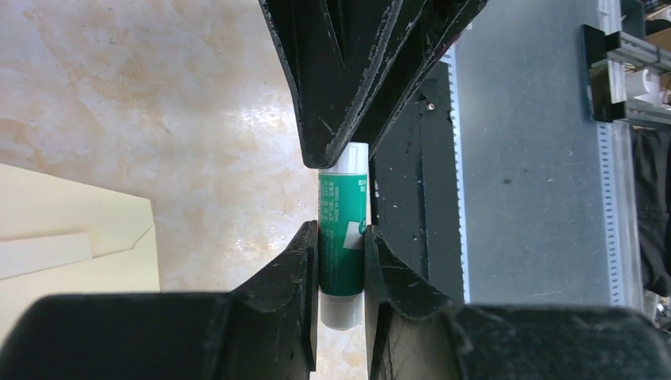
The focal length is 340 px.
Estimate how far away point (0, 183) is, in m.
0.210
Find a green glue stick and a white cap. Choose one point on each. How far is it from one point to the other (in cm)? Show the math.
Green glue stick: at (343, 181), depth ≈ 12.8 cm
White cap: at (341, 308), depth ≈ 13.4 cm
Difference in the image plane ≈ 4.9 cm
Depth difference = 13.4 − 12.8 = 0.6 cm
Distance = √(difference in the image plane² + depth difference²) = √(4.9² + 0.6²) = 4.9 cm
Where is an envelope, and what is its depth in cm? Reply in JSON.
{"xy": [77, 235], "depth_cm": 22.9}
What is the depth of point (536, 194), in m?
0.485
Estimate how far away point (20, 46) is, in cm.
22.3
